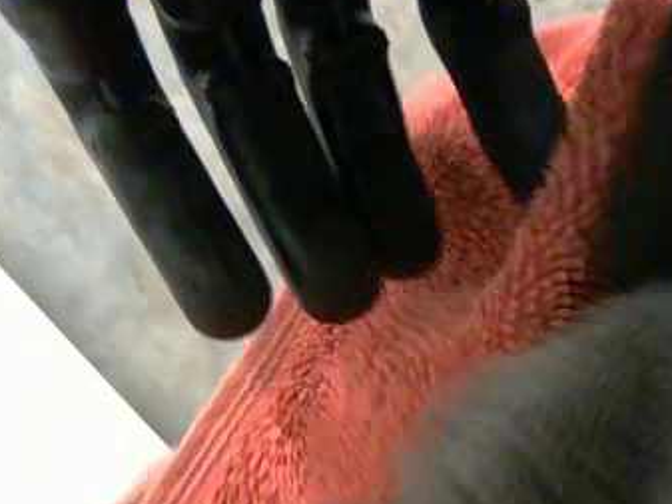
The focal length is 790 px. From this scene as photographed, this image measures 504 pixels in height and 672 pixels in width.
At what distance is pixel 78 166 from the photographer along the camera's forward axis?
47.0cm

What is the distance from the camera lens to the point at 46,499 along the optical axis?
0.402 metres

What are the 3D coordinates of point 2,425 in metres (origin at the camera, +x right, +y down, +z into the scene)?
(-0.168, 0.089, 0.413)

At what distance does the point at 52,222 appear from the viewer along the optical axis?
47.1 cm

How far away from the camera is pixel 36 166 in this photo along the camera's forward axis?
474 mm

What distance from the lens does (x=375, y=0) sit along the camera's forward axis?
448 millimetres

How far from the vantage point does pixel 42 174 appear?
1.553ft

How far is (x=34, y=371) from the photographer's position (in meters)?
0.423

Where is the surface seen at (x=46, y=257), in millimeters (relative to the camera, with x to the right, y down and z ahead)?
(-162, 5, 470)

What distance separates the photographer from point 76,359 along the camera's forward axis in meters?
0.441

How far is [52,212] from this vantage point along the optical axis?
18.54 inches

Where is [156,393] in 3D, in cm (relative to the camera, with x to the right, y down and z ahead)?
(-10.1, 8.1, 45.4)
